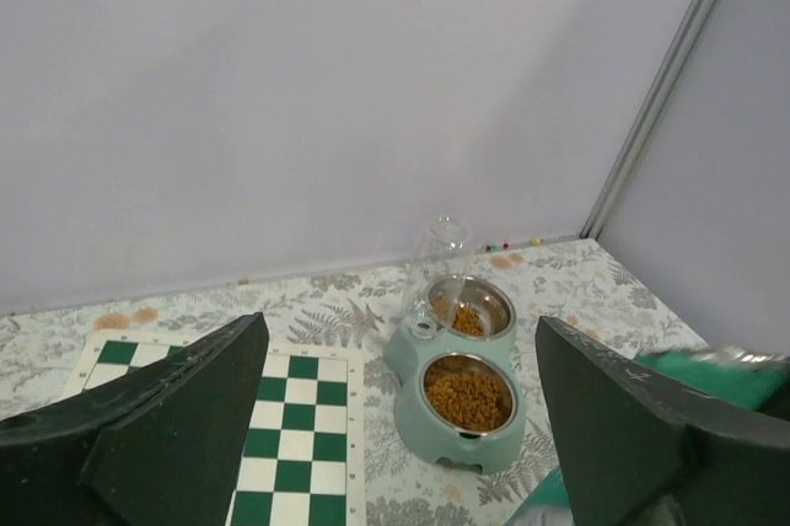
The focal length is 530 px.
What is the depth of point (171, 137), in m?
0.61
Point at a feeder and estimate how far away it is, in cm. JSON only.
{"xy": [431, 352], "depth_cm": 66.5}
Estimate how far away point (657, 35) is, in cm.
84.9
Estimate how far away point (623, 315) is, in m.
0.89
